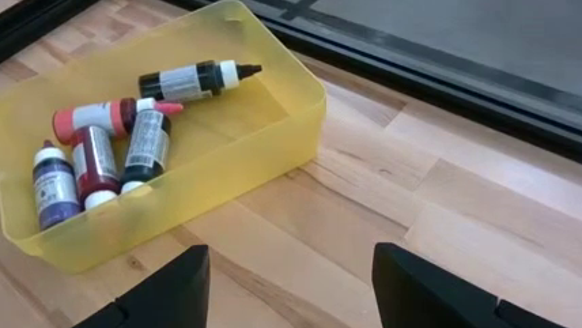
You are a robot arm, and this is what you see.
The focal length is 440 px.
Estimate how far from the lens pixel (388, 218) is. 34.6 centimetres
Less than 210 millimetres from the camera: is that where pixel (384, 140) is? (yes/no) No
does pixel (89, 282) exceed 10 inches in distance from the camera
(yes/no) Yes
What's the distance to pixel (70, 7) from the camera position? 60.5 centimetres
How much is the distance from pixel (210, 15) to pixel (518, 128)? 30.1 centimetres
